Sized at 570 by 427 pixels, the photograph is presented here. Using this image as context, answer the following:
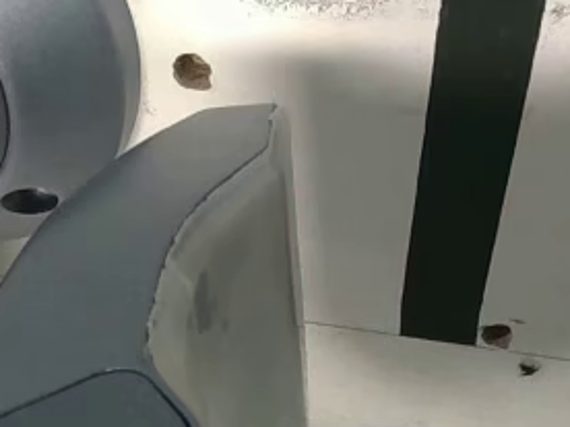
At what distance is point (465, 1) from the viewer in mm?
158

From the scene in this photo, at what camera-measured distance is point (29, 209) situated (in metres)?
0.19

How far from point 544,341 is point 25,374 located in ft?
0.54

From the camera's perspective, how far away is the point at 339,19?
0.17 m

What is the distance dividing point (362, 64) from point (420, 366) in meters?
0.09

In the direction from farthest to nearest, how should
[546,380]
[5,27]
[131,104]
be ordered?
[546,380], [131,104], [5,27]

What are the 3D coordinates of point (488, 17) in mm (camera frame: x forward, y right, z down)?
(159, 40, -39)

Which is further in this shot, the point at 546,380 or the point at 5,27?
the point at 546,380

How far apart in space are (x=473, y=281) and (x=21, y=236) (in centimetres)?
11.4

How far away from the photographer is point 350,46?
0.552ft

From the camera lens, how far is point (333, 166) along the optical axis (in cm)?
18.8

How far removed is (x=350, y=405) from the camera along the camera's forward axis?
9.42 inches

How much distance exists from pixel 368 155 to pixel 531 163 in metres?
0.04

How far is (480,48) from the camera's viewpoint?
6.44 inches

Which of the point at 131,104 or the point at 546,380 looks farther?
the point at 546,380

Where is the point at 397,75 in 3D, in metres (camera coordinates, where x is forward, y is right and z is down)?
(0.171, 0.024, -0.029)

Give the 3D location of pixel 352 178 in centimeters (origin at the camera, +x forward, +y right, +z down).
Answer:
(18.9, 1.6, -0.8)

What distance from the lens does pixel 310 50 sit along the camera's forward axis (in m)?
0.17

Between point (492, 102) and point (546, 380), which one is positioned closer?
point (492, 102)

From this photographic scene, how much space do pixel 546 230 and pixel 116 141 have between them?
101 mm

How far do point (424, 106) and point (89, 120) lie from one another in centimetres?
7.3

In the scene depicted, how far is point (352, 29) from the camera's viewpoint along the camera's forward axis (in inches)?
6.53

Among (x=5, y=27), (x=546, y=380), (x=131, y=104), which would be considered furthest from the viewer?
(x=546, y=380)
